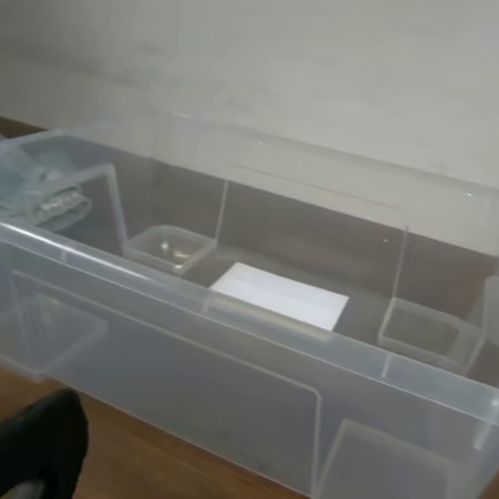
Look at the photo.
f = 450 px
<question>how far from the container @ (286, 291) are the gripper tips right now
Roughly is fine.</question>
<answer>349mm</answer>
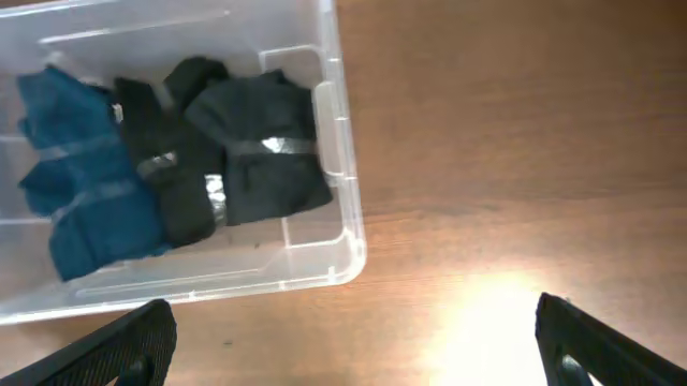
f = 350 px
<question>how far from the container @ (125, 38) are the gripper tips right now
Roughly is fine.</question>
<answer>404mm</answer>
